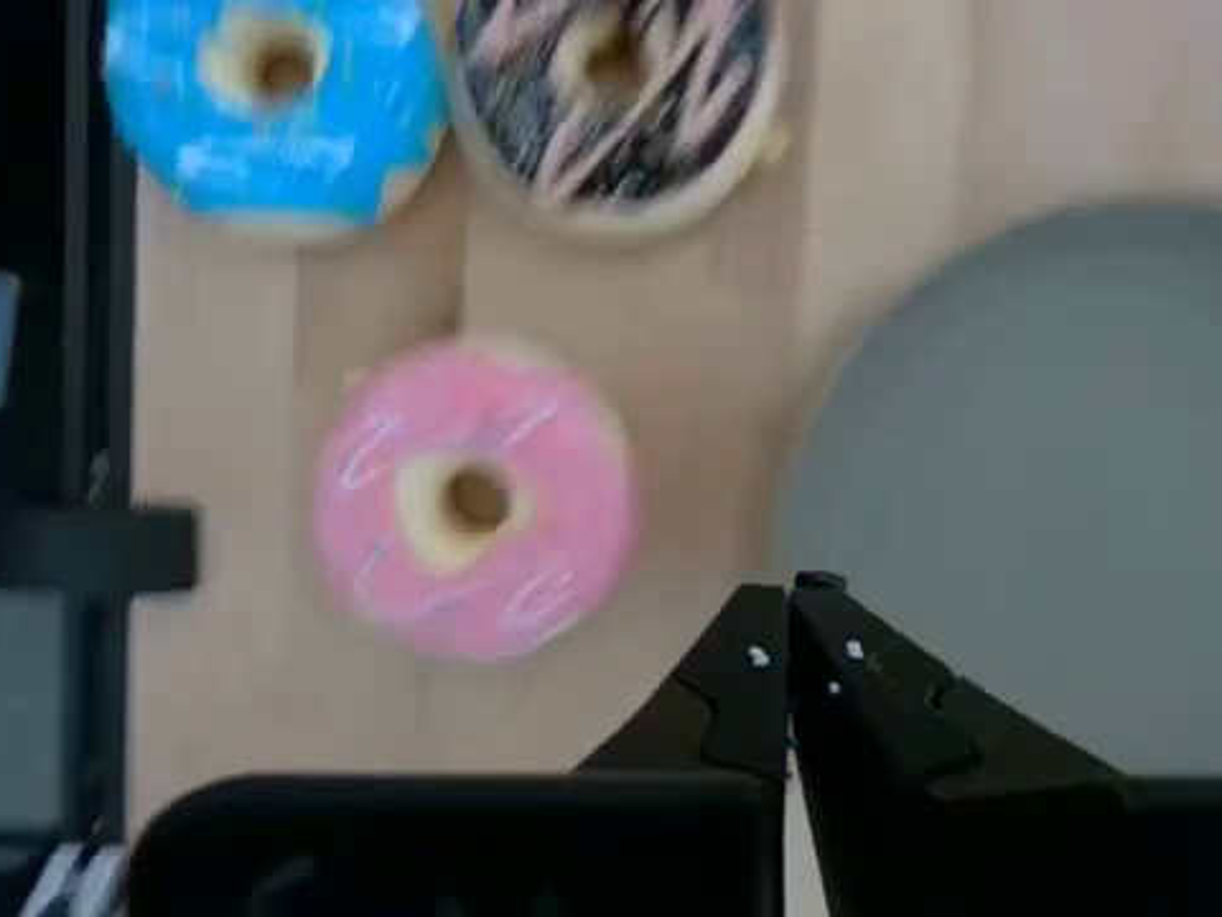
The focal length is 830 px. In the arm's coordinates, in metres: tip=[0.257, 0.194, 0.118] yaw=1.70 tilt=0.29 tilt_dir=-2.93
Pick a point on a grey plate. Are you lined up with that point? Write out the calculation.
Grey plate: pixel (1159, 485)
Spot straight below the gripper: (755, 495)
Error right in the picture ≈ 0.115 m
Error up in the picture ≈ 0.003 m
Picture right, in the arm's axes = (cos(yaw), sin(yaw)) = (cos(1.70), sin(1.70)) = (-0.129, 0.992)
Picture up, in the arm's axes = (-sin(yaw), cos(yaw)) = (-0.992, -0.129)
Move = error right × picture right + error up × picture up = 0.115 × (-0.129, 0.992) + 0.003 × (-0.992, -0.129) = (-0.018, 0.114) m
Target = tip + move = (0.257, 0.194) + (-0.018, 0.114) = (0.239, 0.308) m
Distance to move = √((-0.018)² + 0.114²) = 0.115 m
Lined up (within 0.02 m)? 0.115 ≥ 0.02, so no
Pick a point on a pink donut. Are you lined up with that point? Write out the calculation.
Pink donut: pixel (472, 497)
Spot straight below the gripper: (755, 495)
Error right in the picture ≈ -0.077 m
Error up in the picture ≈ 0.001 m
Picture right, in the arm's axes = (cos(yaw), sin(yaw)) = (cos(1.70), sin(1.70)) = (-0.129, 0.992)
Picture up, in the arm's axes = (-sin(yaw), cos(yaw)) = (-0.992, -0.129)
Move = error right × picture right + error up × picture up = -0.077 × (-0.129, 0.992) + 0.001 × (-0.992, -0.129) = (0.009, -0.077) m
Target = tip + move = (0.257, 0.194) + (0.009, -0.077) = (0.266, 0.117) m
Distance to move = √(0.009² + (-0.077)²) = 0.078 m
Lined up (within 0.02 m)? 0.078 ≥ 0.02, so no
